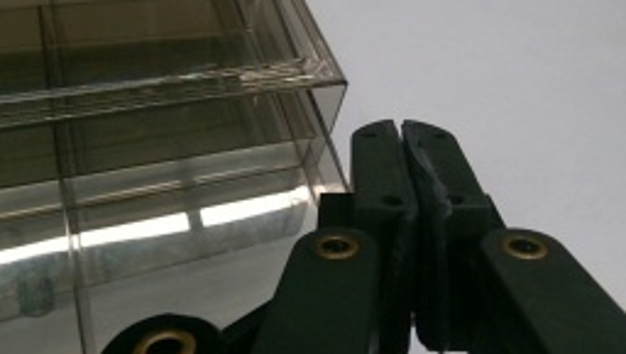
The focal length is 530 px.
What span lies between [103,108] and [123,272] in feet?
0.30

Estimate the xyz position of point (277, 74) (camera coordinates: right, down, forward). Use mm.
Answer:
(-10, -31, 160)

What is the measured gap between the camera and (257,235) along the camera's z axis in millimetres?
232

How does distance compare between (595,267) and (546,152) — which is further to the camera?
(546,152)

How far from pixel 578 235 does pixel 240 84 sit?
210 mm

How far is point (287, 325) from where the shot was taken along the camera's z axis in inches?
2.43

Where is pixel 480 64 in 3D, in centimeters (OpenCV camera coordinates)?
(10.9, -7.3, 33.4)

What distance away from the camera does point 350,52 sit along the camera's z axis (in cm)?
31.8

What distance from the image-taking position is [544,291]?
6.4 centimetres

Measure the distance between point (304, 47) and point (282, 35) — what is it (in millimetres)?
12

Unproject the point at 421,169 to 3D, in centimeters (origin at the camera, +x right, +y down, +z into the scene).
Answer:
(2.0, -0.1, 9.5)

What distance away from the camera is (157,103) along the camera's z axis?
0.15 metres

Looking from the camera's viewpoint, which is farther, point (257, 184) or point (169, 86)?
point (257, 184)

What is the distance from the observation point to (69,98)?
0.14m

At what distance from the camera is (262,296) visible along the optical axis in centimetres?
22.8

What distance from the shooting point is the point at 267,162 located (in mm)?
181

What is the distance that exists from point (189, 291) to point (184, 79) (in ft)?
0.34

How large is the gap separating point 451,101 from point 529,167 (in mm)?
60

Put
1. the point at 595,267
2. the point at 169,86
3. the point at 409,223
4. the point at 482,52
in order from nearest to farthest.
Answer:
the point at 409,223 → the point at 169,86 → the point at 595,267 → the point at 482,52

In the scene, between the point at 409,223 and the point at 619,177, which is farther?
the point at 619,177

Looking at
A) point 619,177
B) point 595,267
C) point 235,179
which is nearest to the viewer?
point 235,179

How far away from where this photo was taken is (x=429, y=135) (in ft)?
0.36
